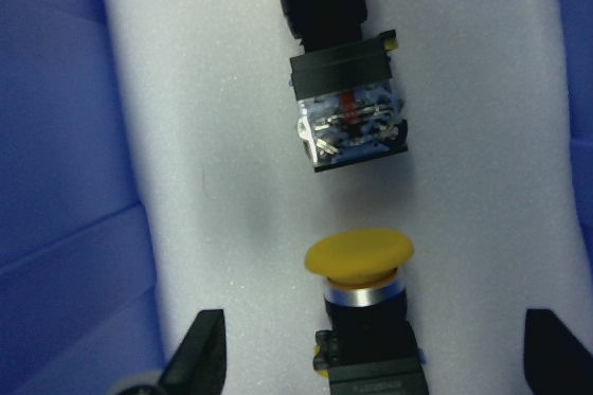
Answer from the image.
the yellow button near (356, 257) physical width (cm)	3.7
